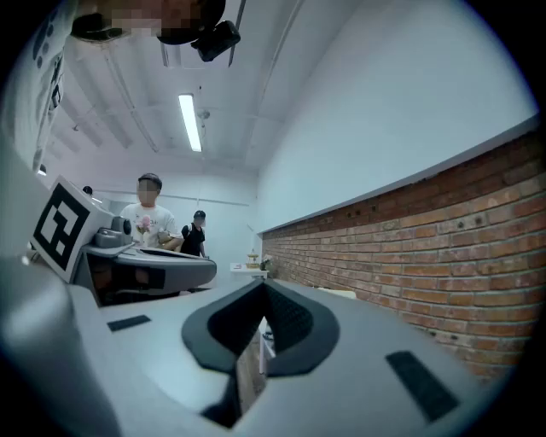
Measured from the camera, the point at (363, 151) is 0.58 meters away.
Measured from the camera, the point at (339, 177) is 0.77 meters away.
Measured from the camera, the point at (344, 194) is 0.73 meters away.
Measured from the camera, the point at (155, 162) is 2.56 meters away.
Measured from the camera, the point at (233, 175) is 3.14 meters away.
